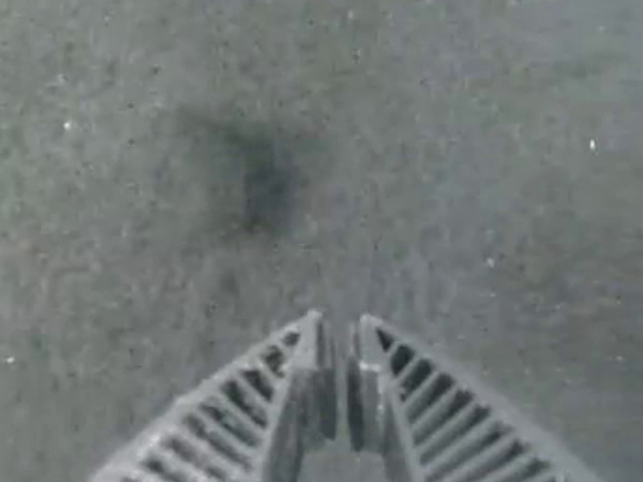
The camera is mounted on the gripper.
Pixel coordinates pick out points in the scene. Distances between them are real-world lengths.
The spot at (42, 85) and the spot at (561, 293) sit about 13.6 cm from each other.
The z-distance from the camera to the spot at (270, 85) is 20.2 cm.
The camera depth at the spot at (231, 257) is 19.4 cm.
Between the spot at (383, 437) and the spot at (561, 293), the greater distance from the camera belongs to the spot at (561, 293).
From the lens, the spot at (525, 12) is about 19.0 cm away.
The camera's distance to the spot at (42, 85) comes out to 21.8 cm.
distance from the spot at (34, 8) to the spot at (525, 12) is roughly 12.4 cm
